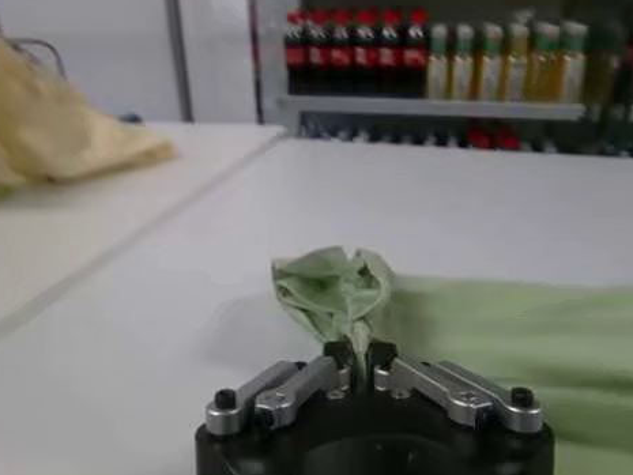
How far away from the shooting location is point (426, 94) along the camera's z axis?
1.29 meters

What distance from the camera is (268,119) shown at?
4.558ft

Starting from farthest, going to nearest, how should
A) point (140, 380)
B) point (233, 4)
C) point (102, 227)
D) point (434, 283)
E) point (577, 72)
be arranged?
1. point (233, 4)
2. point (577, 72)
3. point (102, 227)
4. point (434, 283)
5. point (140, 380)

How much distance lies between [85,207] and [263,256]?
20.4cm

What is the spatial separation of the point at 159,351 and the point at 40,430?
2.43 inches

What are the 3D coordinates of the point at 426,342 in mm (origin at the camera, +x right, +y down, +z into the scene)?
(62, 58, 248)

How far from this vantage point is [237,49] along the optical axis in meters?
2.05

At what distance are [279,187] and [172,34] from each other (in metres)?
1.89

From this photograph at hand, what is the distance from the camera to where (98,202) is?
1.436 feet

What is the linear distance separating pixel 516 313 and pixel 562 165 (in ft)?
1.06

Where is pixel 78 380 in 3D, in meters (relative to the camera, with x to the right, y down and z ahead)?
(-0.117, 0.070, 0.222)

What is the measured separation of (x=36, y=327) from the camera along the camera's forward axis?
0.859ft

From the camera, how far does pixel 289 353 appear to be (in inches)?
9.87

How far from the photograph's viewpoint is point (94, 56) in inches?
84.94

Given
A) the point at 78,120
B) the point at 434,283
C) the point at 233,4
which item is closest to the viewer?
the point at 434,283

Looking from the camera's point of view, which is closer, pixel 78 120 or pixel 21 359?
pixel 21 359

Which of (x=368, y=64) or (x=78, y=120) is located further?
(x=368, y=64)

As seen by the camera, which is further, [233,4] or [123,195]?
[233,4]

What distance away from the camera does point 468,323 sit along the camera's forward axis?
0.26m

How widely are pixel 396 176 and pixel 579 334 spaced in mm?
275

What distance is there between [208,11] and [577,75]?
1.55 meters

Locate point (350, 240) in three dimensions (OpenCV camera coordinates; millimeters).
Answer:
(27, 2, 350)

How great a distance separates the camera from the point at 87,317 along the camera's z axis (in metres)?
0.27
